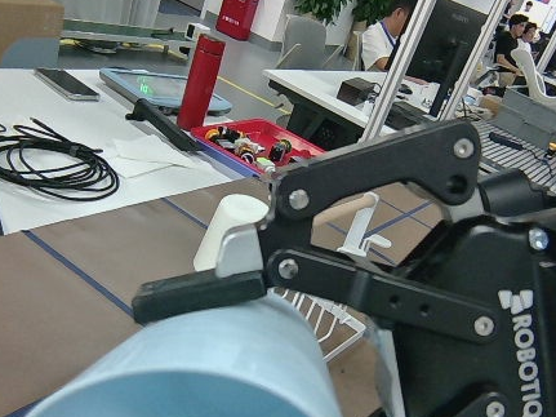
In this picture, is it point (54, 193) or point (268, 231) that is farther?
point (54, 193)

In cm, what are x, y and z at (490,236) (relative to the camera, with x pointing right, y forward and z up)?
(6.0, 16.8, -0.8)

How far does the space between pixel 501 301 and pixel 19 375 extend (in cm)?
48.8

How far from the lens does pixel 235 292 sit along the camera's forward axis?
16.4cm

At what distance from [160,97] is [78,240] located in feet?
2.568

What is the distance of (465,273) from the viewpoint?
0.169m

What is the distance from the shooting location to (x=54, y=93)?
1.369m

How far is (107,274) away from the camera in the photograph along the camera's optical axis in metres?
0.711

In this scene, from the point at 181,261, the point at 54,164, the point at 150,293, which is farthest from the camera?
the point at 54,164

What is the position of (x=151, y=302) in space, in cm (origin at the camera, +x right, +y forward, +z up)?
(-3.4, 16.2, -2.5)

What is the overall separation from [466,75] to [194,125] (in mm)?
982

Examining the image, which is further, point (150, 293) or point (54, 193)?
point (54, 193)

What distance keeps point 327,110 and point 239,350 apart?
6.703 feet

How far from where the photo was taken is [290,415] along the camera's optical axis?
0.577ft

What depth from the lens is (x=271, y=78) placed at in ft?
7.480

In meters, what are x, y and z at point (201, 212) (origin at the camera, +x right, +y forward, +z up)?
(-0.118, 0.931, -0.006)

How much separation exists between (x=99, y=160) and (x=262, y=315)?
40.36 inches

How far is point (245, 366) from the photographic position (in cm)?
12.8

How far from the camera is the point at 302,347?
0.159 meters

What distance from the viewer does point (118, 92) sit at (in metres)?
1.497

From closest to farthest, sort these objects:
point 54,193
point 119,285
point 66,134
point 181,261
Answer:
point 119,285
point 181,261
point 54,193
point 66,134

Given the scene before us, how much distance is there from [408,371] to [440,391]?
0.038 feet
